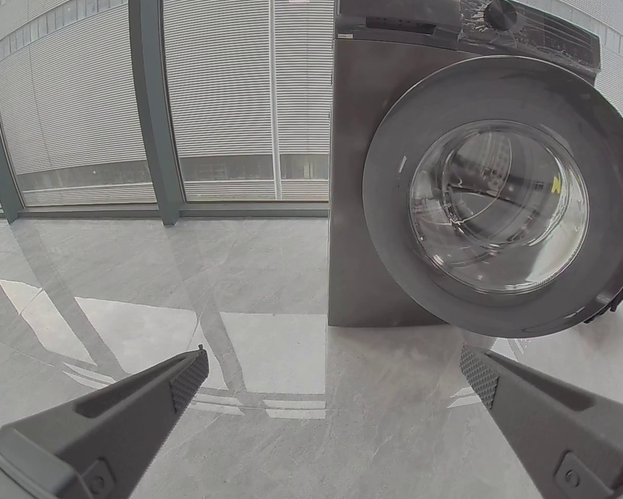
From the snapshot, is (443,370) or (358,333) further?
(358,333)

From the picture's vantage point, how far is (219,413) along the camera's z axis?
57.7 cm

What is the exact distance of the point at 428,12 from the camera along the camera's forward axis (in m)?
0.32

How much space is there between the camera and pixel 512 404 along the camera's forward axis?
0.210ft

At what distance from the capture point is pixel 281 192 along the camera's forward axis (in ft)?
4.44

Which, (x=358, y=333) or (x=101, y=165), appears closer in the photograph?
(x=358, y=333)

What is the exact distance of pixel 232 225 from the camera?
129.4cm

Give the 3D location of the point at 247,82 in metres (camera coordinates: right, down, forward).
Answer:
(-0.295, -0.732, 1.044)

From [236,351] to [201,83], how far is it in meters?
1.12

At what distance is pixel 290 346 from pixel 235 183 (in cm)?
91.1

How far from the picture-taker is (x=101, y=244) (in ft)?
3.76

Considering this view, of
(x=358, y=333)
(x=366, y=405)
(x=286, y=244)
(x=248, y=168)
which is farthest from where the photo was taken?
(x=248, y=168)

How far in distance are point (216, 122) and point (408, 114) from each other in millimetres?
1042

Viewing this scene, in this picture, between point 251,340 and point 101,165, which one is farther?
point 101,165

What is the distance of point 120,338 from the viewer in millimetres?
731

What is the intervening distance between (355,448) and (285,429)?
15.6 cm

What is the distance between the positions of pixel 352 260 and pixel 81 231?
151.6 cm

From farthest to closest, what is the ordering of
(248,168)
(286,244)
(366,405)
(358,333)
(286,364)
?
(248,168) > (286,244) > (358,333) > (286,364) > (366,405)

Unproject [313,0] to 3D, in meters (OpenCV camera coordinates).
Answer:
(-0.007, -1.014, 0.829)

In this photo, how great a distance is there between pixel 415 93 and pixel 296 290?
2.320 ft

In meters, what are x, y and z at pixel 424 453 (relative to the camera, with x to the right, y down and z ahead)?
(0.234, 0.448, 0.482)

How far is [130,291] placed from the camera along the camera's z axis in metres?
0.90

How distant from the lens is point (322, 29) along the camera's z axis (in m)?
0.90
